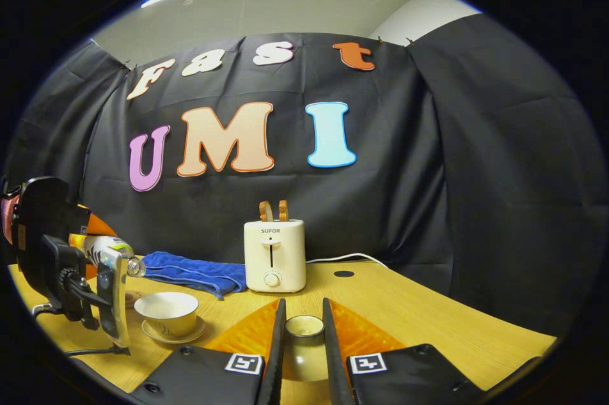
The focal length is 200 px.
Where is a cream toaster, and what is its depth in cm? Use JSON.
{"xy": [274, 255], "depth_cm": 42.0}
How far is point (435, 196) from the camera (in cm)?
67.1
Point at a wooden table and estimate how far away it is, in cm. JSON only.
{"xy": [421, 315], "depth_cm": 26.3}
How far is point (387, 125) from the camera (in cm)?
71.9
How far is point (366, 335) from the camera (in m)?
0.083
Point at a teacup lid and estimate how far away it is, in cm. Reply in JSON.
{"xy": [304, 341], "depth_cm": 9.7}
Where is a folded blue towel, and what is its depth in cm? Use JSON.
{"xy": [190, 274], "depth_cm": 43.4}
